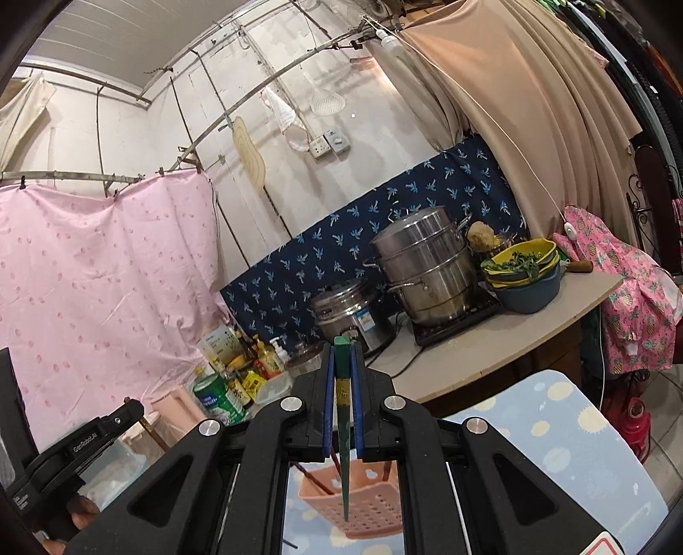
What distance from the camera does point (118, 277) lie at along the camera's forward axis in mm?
730

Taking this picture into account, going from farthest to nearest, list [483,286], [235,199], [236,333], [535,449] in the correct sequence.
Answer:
1. [235,199]
2. [236,333]
3. [483,286]
4. [535,449]

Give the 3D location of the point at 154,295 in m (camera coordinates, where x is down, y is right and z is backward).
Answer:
(0.034, -0.792, -0.907)

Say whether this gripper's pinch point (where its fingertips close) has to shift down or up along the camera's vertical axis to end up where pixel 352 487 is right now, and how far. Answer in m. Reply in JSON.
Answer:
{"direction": "down", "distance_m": 0.261}

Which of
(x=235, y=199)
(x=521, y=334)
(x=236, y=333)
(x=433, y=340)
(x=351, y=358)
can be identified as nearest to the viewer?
(x=351, y=358)

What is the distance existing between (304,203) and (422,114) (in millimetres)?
703

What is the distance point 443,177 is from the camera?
97.5 centimetres

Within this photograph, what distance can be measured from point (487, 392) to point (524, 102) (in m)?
1.08

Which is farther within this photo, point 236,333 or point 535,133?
point 236,333

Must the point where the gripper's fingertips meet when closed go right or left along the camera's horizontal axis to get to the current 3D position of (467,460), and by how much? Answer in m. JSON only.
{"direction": "right", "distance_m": 0.032}

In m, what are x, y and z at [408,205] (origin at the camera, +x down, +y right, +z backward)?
(-0.333, 0.264, -1.022)

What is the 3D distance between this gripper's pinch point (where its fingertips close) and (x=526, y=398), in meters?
0.47

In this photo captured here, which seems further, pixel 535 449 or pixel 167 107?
pixel 167 107

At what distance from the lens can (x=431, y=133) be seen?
3.302 feet

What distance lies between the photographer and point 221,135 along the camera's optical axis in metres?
1.19

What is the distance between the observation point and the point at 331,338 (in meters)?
0.92

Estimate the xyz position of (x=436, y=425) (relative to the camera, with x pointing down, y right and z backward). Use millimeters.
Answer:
(39, 26, -64)

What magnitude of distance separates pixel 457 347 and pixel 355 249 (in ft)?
1.97

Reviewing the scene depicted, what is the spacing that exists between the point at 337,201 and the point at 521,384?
3.403 ft

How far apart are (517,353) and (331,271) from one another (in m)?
0.82

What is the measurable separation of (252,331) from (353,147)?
103.0cm

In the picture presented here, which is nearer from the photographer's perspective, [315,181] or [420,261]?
[420,261]

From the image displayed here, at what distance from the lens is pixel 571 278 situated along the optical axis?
0.58m

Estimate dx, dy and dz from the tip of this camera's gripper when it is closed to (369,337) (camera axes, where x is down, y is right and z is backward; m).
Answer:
(0.135, 0.089, -0.758)

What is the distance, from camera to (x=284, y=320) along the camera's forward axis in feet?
4.20

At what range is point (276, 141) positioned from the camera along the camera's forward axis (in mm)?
1163

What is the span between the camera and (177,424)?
0.59m
